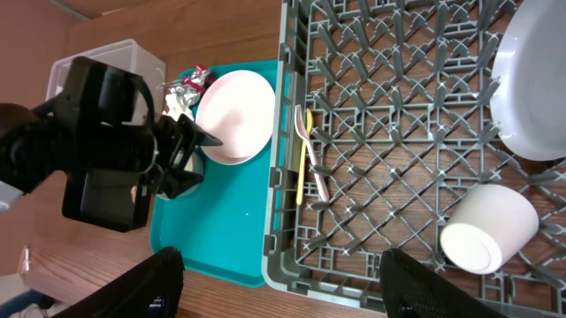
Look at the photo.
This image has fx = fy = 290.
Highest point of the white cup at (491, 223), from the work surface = 0.120 m.
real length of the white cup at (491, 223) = 0.102 m.
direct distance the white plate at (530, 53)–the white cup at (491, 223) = 0.203 m.
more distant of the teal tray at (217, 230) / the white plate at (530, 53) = The teal tray.
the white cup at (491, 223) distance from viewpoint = 0.282 m.
